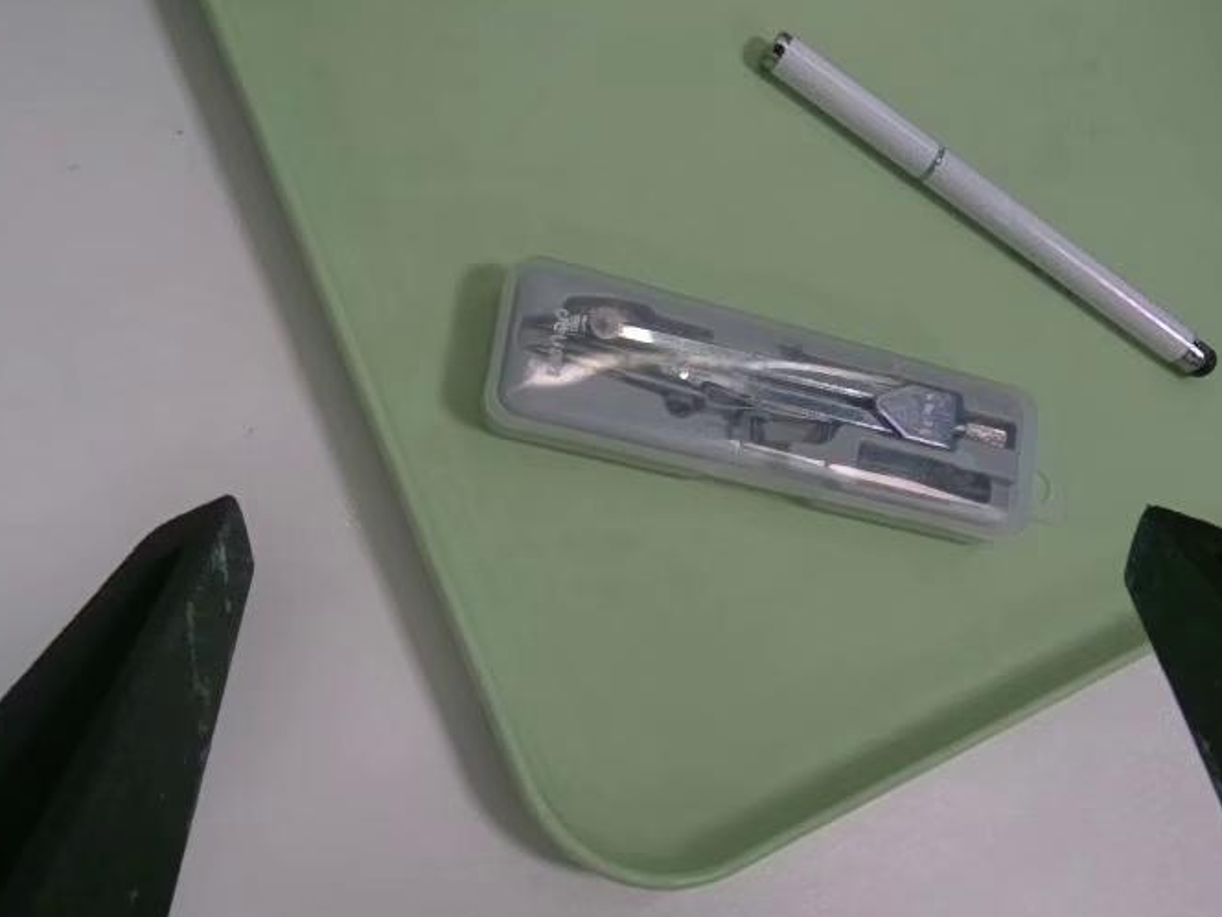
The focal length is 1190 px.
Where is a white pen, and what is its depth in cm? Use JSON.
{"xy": [812, 78], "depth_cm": 27.0}
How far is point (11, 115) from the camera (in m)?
0.225
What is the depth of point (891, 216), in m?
0.281
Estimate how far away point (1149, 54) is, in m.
0.312
